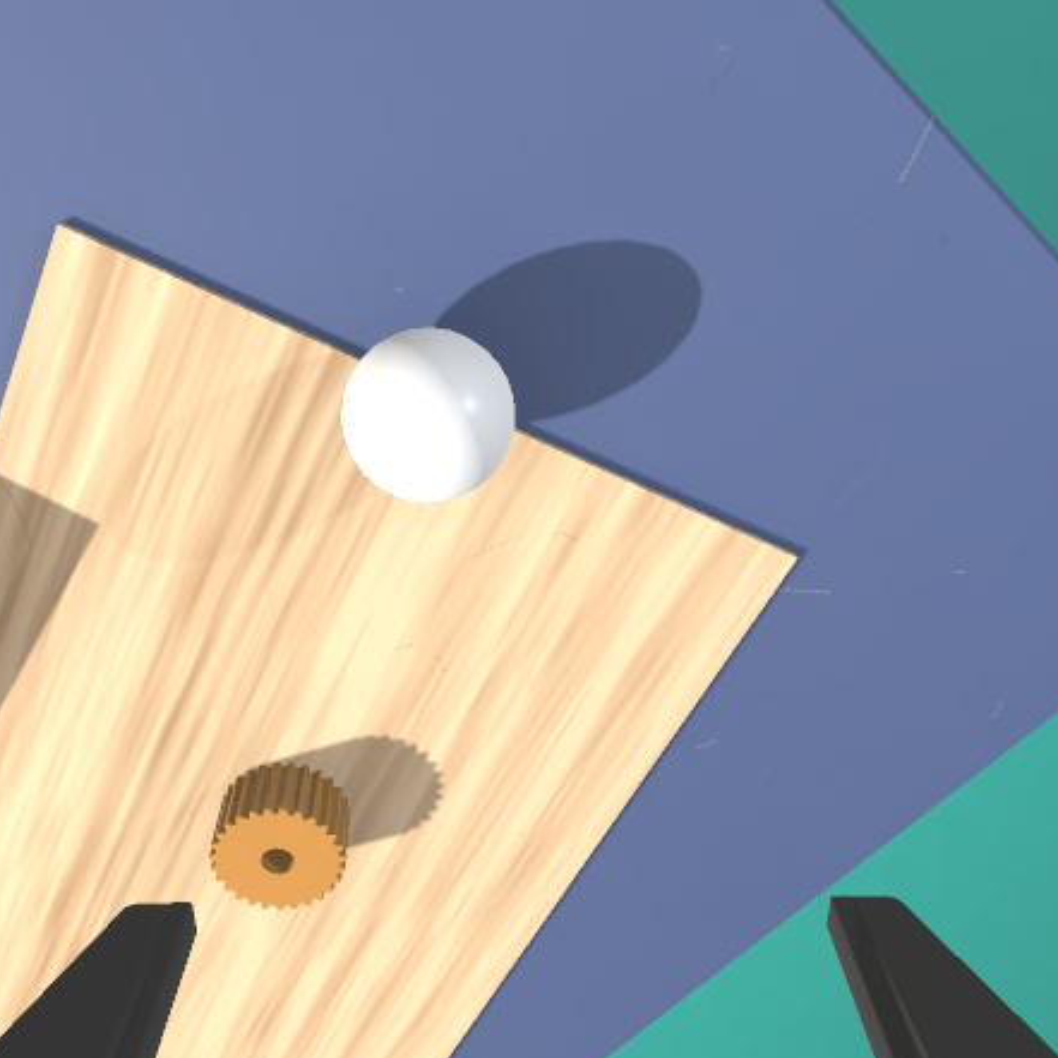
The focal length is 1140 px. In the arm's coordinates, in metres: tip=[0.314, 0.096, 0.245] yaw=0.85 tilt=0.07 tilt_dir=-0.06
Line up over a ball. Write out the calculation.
Ball: pixel (428, 413)
Where the gripper would land: (474, 408)
Gap right in the image: about -0.011 m
Gap up in the image: about 0.000 m
Image right, in the arm's axes = (cos(yaw), sin(yaw)) = (cos(0.85), sin(0.85)) = (0.660, 0.751)
Image up, in the arm's axes = (-sin(yaw), cos(yaw)) = (-0.751, 0.660)
Move = gap right * image right + gap up * image up = -0.011 * (0.660, 0.751) + 0.000 * (-0.751, 0.660) = (-0.007, -0.008) m
New position = tip + move = (0.314, 0.096) + (-0.007, -0.008) = (0.307, 0.088) m
Distance to move = sqrt((-0.007)^2 + (-0.008)^2) = 0.011 m
Already lined up (within 0.02 m)? 0.011 < 0.02, so yes
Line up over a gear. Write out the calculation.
Gear: pixel (281, 836)
Where the gripper would land: (474, 408)
Gap right in the image: about -0.062 m
Gap up in the image: about -0.141 m
Image right, in the arm's axes = (cos(yaw), sin(yaw)) = (cos(0.85), sin(0.85)) = (0.660, 0.751)
Image up, in the arm's axes = (-sin(yaw), cos(yaw)) = (-0.751, 0.660)
Move = gap right * image right + gap up * image up = -0.062 * (0.660, 0.751) + (-0.141) * (-0.751, 0.660) = (0.065, -0.140) m
New position = tip + move = (0.314, 0.096) + (0.065, -0.140) = (0.379, -0.044) m
Distance to move = sqrt(0.065^2 + (-0.140)^2) = 0.154 m
Already lined up (within 0.02 m)? 0.154 >= 0.02, so no
